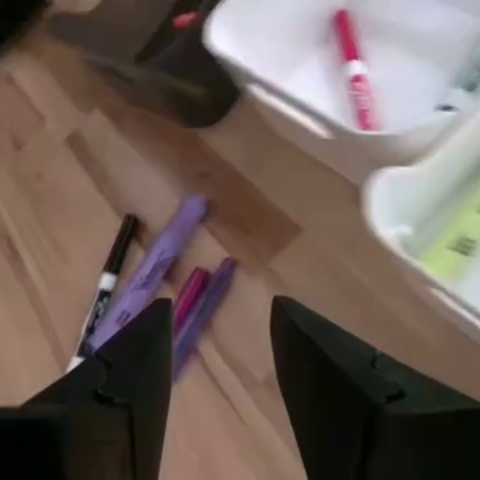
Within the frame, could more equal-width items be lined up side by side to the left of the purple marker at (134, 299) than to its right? No
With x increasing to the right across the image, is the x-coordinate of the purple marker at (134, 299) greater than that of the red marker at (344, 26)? No
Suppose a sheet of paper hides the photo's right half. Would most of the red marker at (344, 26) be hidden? Yes
